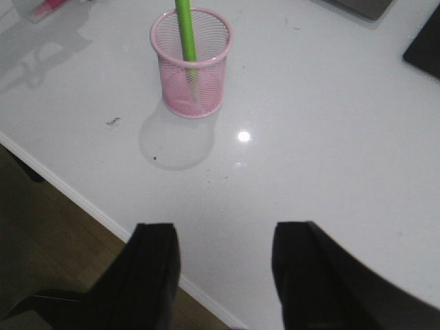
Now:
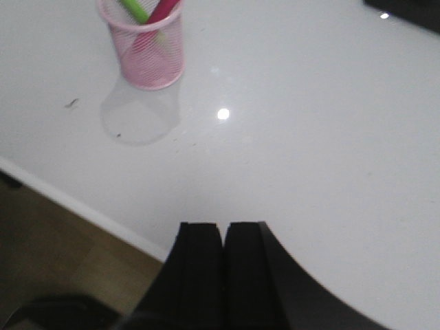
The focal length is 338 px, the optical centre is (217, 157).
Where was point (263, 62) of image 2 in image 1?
[299, 103]
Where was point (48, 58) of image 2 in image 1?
[96, 75]
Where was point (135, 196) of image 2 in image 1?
[161, 219]
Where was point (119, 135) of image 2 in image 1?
[155, 157]
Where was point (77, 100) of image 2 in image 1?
[118, 118]
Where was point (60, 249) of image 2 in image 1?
[71, 246]
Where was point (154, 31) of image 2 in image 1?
[200, 67]
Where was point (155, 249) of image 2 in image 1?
hidden
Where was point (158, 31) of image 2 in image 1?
[203, 68]
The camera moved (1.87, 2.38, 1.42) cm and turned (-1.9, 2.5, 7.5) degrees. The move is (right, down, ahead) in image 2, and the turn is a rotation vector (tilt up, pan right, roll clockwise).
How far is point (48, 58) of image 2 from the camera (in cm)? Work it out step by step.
Match in image 1: (96, 75)
Lens distortion: small
With the camera's turn undone = (96, 75) rotated by (1.9, -2.5, -7.5) degrees = (67, 79)
Shift in y = 79 - 58 = 21 px
Pixels from centre = 79 - 157 = -78 px
Depth = (focal length · move down - pixels from centre · move ahead) / shift = (338 · 2.38 - (-78) · 1.42) / 21 = (804.44 - (-110.76)) / 21 = 915.2 / 21 = 43.6 cm
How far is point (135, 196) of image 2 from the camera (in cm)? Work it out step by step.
Match in image 1: (161, 219)
Lens distortion: small
With the camera's turn undone = (161, 219) rotated by (1.9, -2.5, -7.5) degrees = (154, 216)
Shift in y = 216 - 196 = 20 px
Pixels from centre = 216 - 157 = 59 px
Depth = (focal length · move down - pixels from centre · move ahead) / shift = (338 · 2.38 - 59 · 1.42) / 20 = (804.44 - 83.78) / 20 = 720.66 / 20 = 36.0 cm
